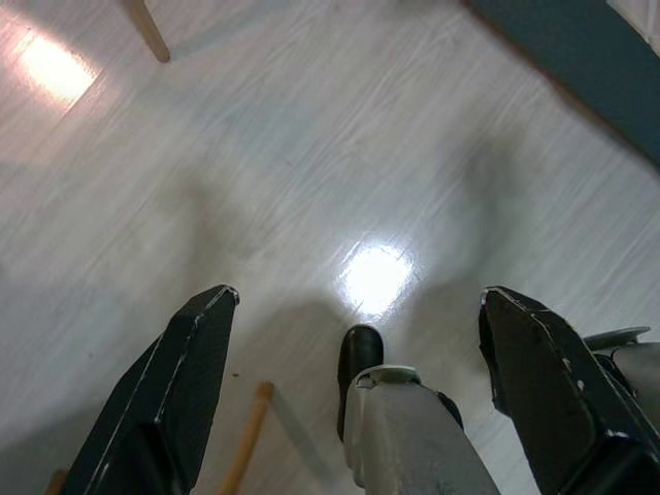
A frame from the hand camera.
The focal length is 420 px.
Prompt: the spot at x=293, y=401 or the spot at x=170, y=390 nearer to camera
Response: The spot at x=170, y=390.

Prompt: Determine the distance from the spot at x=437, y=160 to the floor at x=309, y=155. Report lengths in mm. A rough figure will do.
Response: Approximately 208 mm.

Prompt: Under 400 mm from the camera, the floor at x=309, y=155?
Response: No.

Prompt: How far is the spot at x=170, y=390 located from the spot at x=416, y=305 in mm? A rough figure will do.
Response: Approximately 633 mm.

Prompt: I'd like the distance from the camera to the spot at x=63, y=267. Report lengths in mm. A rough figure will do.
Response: Approximately 668 mm.

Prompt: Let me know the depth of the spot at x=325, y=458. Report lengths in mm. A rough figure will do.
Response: Approximately 664 mm.

